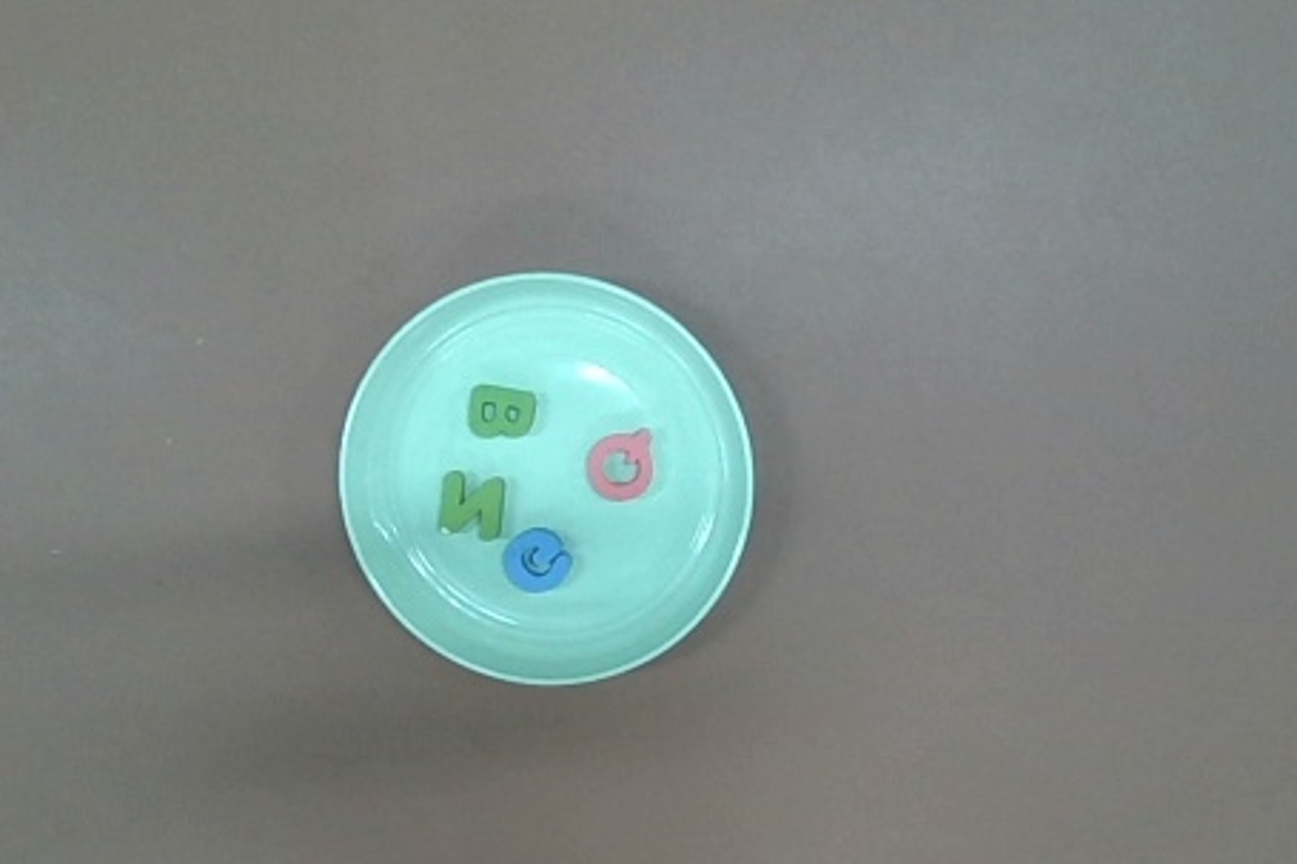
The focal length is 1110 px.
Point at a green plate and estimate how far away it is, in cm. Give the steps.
Location: (545, 457)
Endpoints: (340, 479), (751, 479)
Span in pixels = 751 − 340 = 411 px
Physical span ≈ 19.7 cm
Depth = focal length × physical span ÷ span in pixels = 1110 × 19.7 ÷ 411 = 53.2 cm
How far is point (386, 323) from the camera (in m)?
0.538
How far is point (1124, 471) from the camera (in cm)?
54.7
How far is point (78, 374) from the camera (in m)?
0.543
